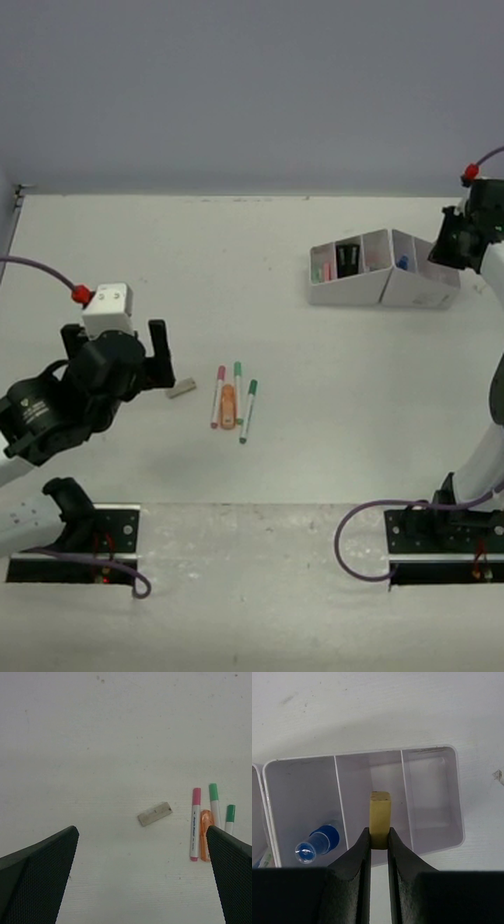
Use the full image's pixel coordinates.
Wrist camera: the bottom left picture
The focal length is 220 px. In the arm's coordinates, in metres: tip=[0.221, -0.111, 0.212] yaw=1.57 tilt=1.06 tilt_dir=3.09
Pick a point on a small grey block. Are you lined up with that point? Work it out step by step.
Small grey block: pixel (154, 814)
Where the gripper would land if it went straight down: (133, 847)
Offset right in the image ≈ 0.034 m
Offset up in the image ≈ 0.053 m
Image right, in the arm's axes = (cos(yaw), sin(yaw)) = (cos(1.57), sin(1.57)) = (0.001, 1.000)
Image up, in the arm's axes = (-sin(yaw), cos(yaw)) = (-1.000, 0.001)
Move = offset right * image right + offset up * image up = 0.034 * (0.001, 1.000) + 0.053 * (-1.000, 0.001) = (-0.053, 0.034) m
Target = tip + move = (0.221, -0.111) + (-0.053, 0.034) = (0.168, -0.077) m
Length of the move = sqrt((-0.053)^2 + 0.034^2) = 0.063 m
Lined up (within 0.02 m)? 0.063 >= 0.02, so no
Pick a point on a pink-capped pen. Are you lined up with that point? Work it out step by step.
Pink-capped pen: pixel (195, 823)
Where the gripper would land if it went straight down: (133, 847)
Offset right in the image ≈ 0.103 m
Offset up in the image ≈ 0.040 m
Image right, in the arm's axes = (cos(yaw), sin(yaw)) = (cos(1.57), sin(1.57)) = (0.001, 1.000)
Image up, in the arm's axes = (-sin(yaw), cos(yaw)) = (-1.000, 0.001)
Move = offset right * image right + offset up * image up = 0.103 * (0.001, 1.000) + 0.040 * (-1.000, 0.001) = (-0.040, 0.103) m
Target = tip + move = (0.221, -0.111) + (-0.040, 0.103) = (0.181, -0.008) m
Length of the move = sqrt((-0.040)^2 + 0.103^2) = 0.110 m
Lined up (within 0.02 m)? 0.110 >= 0.02, so no
